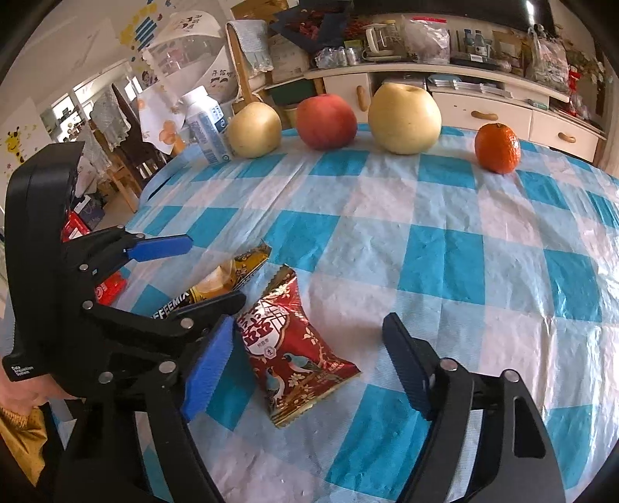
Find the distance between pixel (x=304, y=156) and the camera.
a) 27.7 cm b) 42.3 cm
a

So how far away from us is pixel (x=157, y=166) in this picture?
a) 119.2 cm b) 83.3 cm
a

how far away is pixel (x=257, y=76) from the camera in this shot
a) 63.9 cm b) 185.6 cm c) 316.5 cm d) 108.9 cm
d

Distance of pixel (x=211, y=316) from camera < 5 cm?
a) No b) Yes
a

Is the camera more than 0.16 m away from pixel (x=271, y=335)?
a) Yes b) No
b

